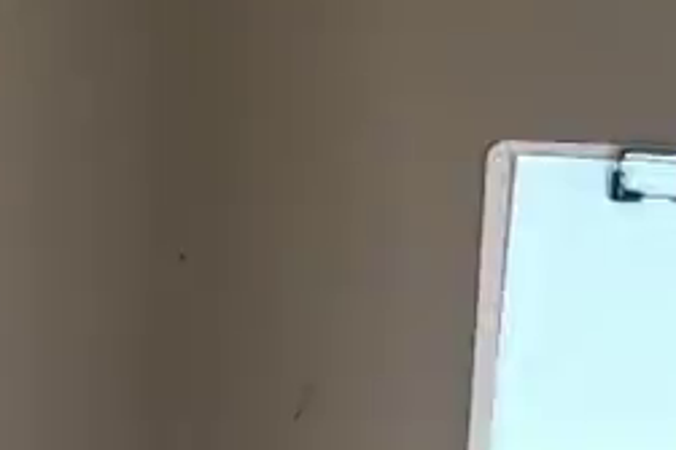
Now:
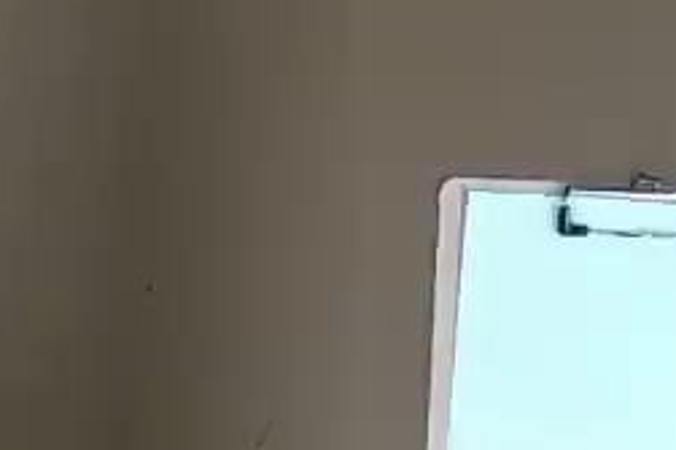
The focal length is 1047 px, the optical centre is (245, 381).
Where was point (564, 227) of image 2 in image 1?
[617, 193]
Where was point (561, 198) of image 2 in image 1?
[615, 162]
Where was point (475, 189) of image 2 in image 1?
[523, 154]
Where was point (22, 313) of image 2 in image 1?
[51, 283]
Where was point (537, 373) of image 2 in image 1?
[587, 346]
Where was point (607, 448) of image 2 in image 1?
[659, 425]
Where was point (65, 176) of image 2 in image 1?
[95, 140]
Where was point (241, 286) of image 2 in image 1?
[277, 255]
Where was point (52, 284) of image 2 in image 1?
[81, 253]
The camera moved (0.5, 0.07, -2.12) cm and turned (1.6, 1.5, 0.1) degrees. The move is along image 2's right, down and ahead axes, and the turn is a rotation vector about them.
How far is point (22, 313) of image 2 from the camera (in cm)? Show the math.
Same point in image 1: (51, 283)
Lens distortion: small
Corrected for the turn = (51, 283) rotated by (-1.6, -1.5, -0.1) degrees = (23, 312)
Parallax in x = 23 - 22 = 1 px, too small to triangulate
Depth by eye ~ 56.0 cm
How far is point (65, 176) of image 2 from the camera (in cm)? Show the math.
Same point in image 1: (95, 140)
Lens distortion: small
Corrected for the turn = (95, 140) rotated by (-1.6, -1.5, -0.1) degrees = (68, 170)
Parallax in y = 170 - 176 = -6 px, too small to triangulate
Depth by eye ~ 55.4 cm
